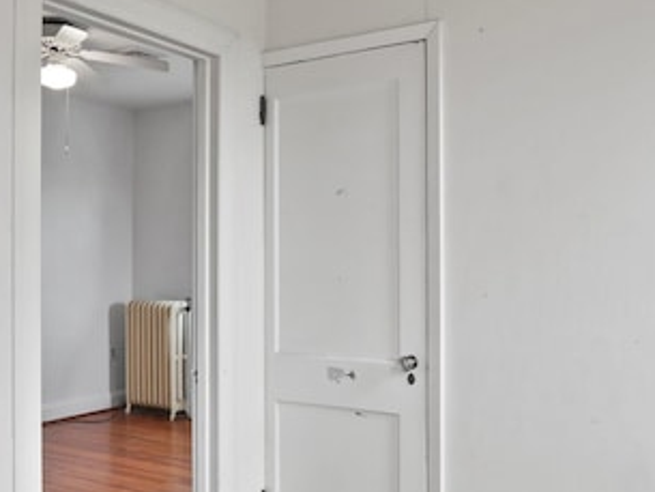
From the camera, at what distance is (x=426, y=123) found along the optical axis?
2.65 meters

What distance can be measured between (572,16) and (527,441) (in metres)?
1.37

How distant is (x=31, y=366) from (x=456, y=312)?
1387mm

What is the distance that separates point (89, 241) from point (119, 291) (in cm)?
54

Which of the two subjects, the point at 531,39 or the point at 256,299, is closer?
the point at 531,39

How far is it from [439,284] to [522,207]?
1.25 ft

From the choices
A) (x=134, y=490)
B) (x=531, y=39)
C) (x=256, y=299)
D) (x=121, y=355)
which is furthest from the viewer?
(x=121, y=355)

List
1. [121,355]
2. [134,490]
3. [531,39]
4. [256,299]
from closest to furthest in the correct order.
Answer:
[531,39]
[256,299]
[134,490]
[121,355]

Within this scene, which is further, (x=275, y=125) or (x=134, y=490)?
(x=134, y=490)

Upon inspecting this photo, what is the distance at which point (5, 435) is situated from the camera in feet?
6.56

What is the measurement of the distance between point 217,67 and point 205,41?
12 centimetres

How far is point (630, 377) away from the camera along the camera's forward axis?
92.0 inches

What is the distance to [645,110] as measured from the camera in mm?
2328

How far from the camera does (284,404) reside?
117 inches

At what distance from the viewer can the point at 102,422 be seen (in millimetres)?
5754

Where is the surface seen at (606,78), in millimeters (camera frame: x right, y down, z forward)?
(858, -518, 2377)

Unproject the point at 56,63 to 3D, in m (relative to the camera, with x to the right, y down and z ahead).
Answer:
(-1.45, -0.98, 3.93)

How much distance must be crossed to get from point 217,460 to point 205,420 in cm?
16

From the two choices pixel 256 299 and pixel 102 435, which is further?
pixel 102 435

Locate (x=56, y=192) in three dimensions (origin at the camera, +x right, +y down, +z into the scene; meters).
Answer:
(-2.17, -0.43, 5.87)

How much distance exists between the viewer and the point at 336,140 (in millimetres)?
2847

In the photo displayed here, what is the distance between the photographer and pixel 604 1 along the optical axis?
2384 millimetres

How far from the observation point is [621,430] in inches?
92.2
